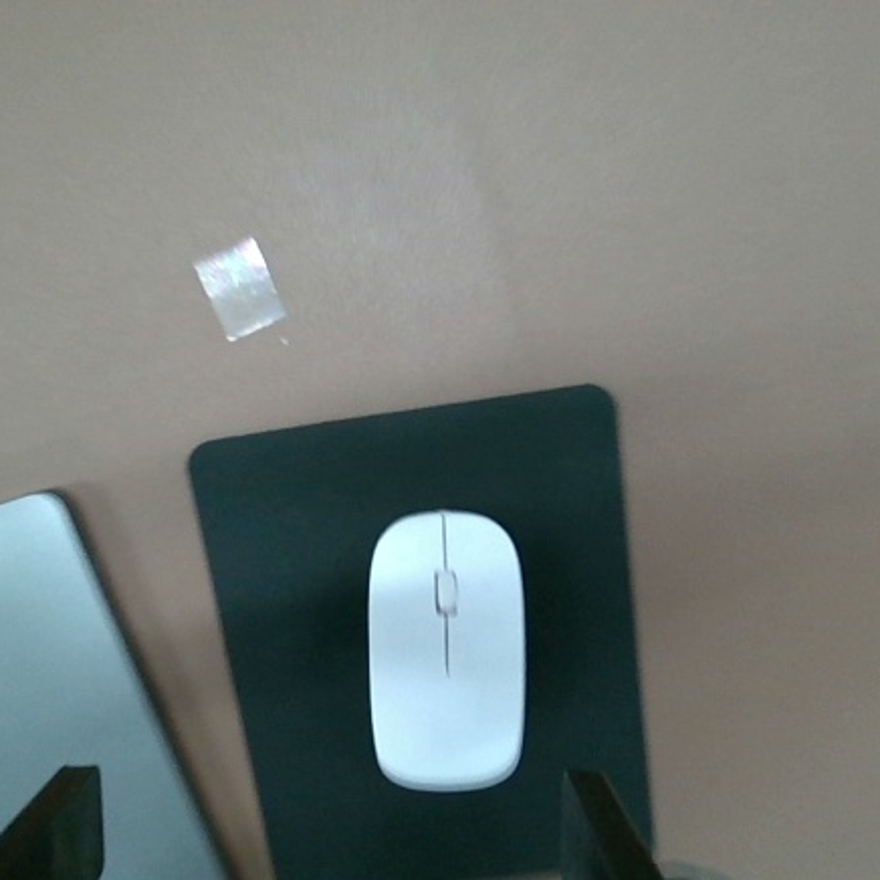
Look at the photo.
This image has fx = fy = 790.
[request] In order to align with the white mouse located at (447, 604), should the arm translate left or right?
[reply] right
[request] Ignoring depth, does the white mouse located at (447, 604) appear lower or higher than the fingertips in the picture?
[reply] higher
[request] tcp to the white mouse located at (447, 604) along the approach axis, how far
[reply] approximately 13.6 centimeters
